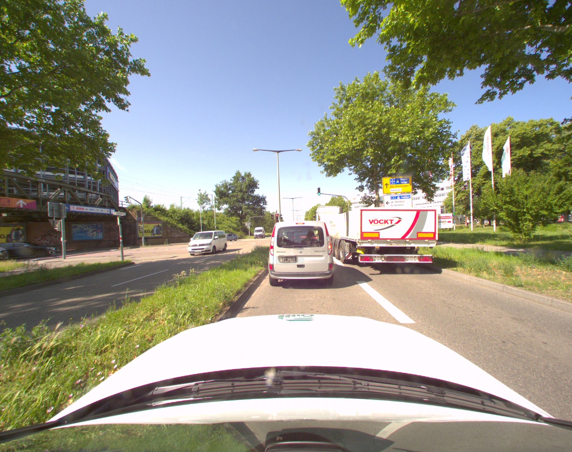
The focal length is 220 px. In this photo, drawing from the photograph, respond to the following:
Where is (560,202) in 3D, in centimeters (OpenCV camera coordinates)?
(1684, -140, 1333)

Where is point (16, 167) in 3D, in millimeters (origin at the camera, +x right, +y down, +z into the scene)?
(-13314, -2862, 11560)

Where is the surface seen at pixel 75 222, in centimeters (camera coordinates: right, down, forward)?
(-3238, -56, 3566)

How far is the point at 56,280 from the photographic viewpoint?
29.4 ft

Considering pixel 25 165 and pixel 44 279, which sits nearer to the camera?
pixel 44 279

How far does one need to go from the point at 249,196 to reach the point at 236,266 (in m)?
65.6

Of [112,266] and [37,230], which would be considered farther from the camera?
[37,230]

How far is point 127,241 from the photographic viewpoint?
127 ft

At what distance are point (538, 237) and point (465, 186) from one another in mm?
41504

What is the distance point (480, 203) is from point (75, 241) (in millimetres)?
50354

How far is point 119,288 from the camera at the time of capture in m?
6.98

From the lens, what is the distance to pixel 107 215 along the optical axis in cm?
3619

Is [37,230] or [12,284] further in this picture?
[37,230]

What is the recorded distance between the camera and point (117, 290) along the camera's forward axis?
691 cm

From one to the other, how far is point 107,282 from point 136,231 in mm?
36048

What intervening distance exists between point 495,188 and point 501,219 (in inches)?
85.0

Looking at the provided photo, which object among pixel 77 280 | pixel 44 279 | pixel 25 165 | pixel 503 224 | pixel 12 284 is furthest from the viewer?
pixel 503 224

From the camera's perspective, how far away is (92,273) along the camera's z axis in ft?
35.1

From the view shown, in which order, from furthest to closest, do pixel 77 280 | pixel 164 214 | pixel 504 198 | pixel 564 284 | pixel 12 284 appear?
pixel 164 214 > pixel 504 198 > pixel 77 280 > pixel 12 284 > pixel 564 284

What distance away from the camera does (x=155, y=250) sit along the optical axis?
88.4ft

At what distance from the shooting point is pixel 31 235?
109ft

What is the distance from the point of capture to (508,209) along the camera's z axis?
49.5 ft

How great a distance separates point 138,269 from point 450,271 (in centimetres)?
1353
